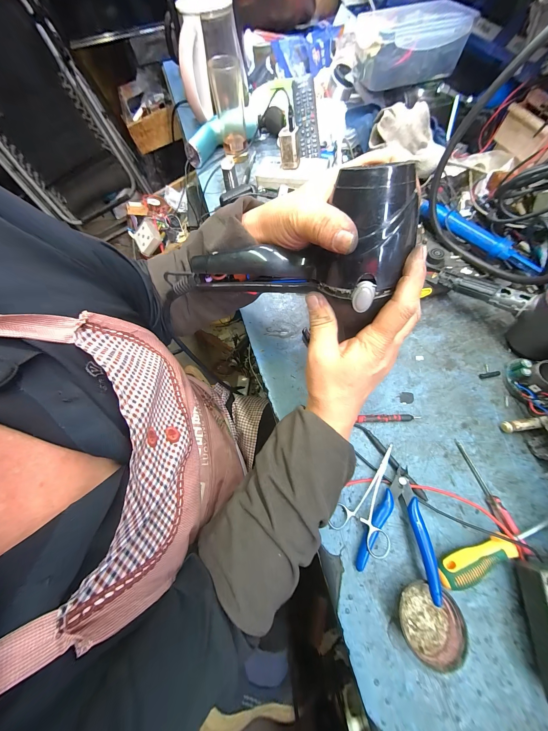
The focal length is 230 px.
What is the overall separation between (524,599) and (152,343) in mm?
475

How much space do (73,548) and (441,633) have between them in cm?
35.0

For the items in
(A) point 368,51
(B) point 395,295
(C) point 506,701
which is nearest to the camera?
(B) point 395,295

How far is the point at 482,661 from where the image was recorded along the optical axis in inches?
9.25

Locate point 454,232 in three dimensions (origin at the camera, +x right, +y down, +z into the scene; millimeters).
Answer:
(338, -249, 437)

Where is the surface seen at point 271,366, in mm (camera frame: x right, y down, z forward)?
(-4, 1, 370)

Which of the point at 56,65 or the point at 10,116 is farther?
the point at 10,116

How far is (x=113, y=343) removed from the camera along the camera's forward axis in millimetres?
217

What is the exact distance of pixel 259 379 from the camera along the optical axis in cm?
122.1

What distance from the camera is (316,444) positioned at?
23.0cm

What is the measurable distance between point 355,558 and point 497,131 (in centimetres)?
81.3

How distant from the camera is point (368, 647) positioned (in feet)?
0.795

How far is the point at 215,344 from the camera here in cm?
134.3

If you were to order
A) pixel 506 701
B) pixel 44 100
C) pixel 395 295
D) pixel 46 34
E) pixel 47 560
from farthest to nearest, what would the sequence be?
1. pixel 44 100
2. pixel 46 34
3. pixel 506 701
4. pixel 395 295
5. pixel 47 560

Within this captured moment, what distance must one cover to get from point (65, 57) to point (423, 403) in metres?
2.179

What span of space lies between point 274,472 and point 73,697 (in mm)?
172

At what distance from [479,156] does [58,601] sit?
2.920 ft

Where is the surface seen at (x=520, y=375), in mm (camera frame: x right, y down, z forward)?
(344, 13, 326)

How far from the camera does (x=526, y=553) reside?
0.257 meters

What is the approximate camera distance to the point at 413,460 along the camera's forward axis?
0.309 metres

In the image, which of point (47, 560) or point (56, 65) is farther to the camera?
point (56, 65)

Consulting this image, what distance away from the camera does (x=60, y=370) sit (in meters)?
0.169

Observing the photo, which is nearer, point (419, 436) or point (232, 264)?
point (232, 264)
